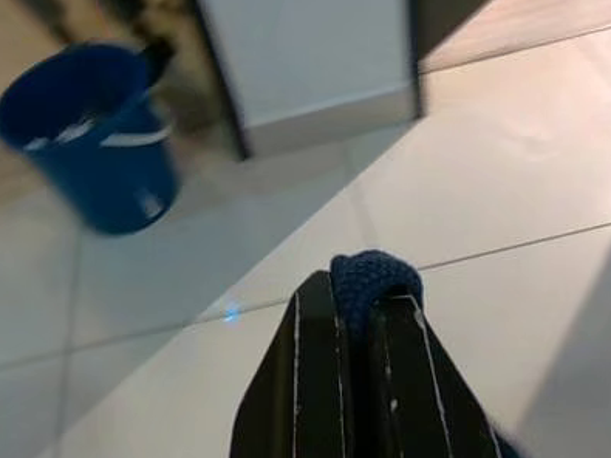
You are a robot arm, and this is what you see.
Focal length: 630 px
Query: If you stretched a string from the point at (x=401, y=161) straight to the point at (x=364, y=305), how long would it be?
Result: 1043 mm
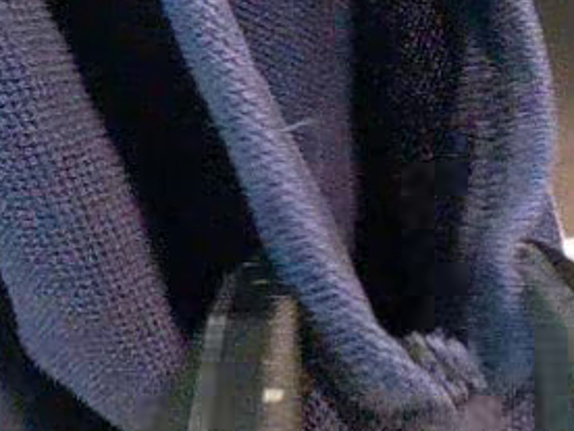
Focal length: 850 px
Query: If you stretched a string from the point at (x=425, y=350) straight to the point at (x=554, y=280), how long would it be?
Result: 16 mm
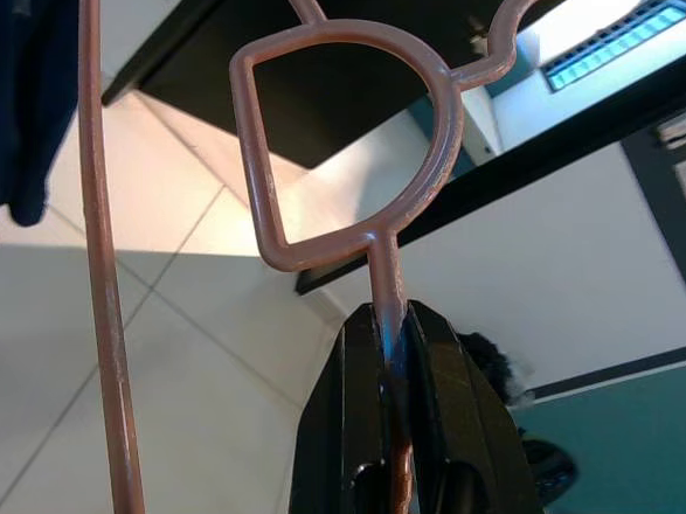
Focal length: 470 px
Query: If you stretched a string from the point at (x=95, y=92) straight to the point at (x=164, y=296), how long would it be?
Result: 1017 mm
